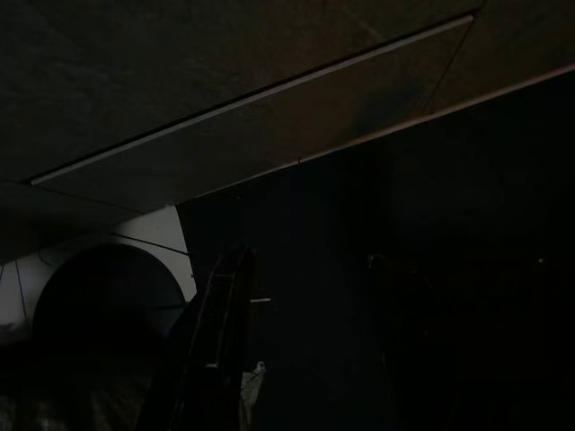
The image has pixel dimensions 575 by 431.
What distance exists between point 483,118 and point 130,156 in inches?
23.12

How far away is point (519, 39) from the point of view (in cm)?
40.8

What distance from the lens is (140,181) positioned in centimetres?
50.4

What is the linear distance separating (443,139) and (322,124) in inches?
11.16

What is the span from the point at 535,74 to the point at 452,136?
0.498 ft

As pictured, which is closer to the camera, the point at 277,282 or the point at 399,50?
the point at 399,50

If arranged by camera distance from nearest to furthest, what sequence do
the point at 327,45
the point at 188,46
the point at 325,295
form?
the point at 188,46 → the point at 327,45 → the point at 325,295

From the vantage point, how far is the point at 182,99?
1.086 ft

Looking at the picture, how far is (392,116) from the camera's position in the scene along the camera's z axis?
21.15 inches

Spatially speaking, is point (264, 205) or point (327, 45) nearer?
point (327, 45)

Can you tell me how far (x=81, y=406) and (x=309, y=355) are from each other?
350mm

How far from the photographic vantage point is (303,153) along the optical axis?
592 mm

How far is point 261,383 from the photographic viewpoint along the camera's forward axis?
64.3cm

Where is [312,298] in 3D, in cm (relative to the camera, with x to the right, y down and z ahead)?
(4.1, 15.0, 64.9)

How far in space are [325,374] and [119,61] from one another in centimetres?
56.7

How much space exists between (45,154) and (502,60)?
0.53 metres

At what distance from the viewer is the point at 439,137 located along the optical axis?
25.67 inches

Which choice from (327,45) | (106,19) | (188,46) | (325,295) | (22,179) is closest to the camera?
(106,19)

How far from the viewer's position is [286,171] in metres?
0.68

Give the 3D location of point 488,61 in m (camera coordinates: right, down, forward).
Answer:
(0.244, -0.188, 0.443)

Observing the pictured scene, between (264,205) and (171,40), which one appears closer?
(171,40)

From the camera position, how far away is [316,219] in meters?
0.67

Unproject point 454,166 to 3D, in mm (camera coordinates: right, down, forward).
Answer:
(292, -85, 643)
